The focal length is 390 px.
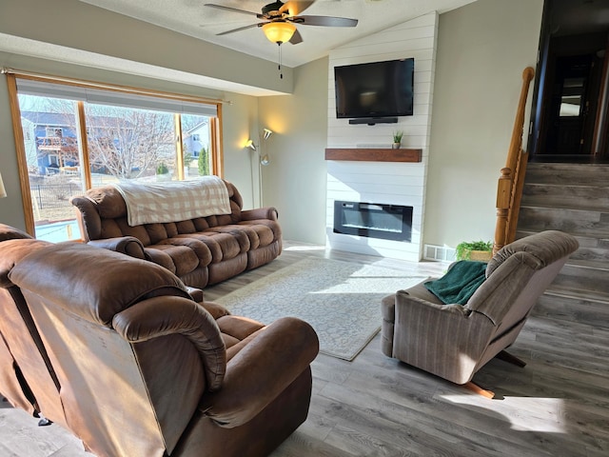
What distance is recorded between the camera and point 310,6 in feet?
11.4

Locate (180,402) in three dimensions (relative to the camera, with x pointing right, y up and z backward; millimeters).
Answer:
(-390, -545, -1220)

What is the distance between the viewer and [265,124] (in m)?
6.08

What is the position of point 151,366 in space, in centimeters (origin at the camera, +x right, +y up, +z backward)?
(-43, -39, -110)

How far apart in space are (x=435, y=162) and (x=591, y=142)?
3.58 metres

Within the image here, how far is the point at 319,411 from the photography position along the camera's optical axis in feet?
6.92

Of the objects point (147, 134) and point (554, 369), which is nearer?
point (554, 369)

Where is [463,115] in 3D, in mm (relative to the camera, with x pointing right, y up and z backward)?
(1873, 1325, -4566)

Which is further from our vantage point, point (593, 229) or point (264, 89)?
point (264, 89)

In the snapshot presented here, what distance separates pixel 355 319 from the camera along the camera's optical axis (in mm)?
3244

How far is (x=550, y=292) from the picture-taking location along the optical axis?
3295 mm

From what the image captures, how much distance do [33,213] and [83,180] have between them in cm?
59

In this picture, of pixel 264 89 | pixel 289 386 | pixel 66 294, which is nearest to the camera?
pixel 66 294

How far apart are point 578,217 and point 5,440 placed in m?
4.53

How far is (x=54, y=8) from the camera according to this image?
293 centimetres

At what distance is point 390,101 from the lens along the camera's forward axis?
15.4 feet

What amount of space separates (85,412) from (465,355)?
1870 mm

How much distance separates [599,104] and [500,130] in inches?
127

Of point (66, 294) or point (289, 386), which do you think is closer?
point (66, 294)

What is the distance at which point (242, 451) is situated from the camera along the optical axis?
154 centimetres

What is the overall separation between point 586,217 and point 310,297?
8.80 ft

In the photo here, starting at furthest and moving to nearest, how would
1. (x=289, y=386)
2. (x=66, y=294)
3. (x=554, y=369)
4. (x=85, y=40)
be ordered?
1. (x=85, y=40)
2. (x=554, y=369)
3. (x=289, y=386)
4. (x=66, y=294)

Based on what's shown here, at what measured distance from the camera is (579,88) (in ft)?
21.0
